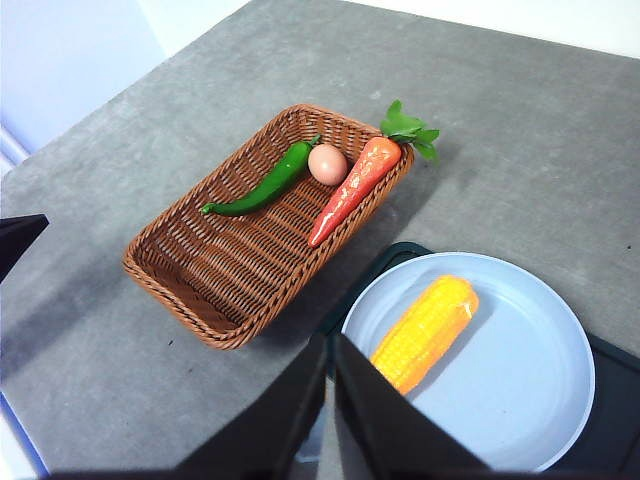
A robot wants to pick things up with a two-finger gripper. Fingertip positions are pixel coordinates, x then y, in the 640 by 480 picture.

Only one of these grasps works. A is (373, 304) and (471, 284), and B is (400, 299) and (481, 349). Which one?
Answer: B

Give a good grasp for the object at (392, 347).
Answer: [[399, 313], [459, 358]]

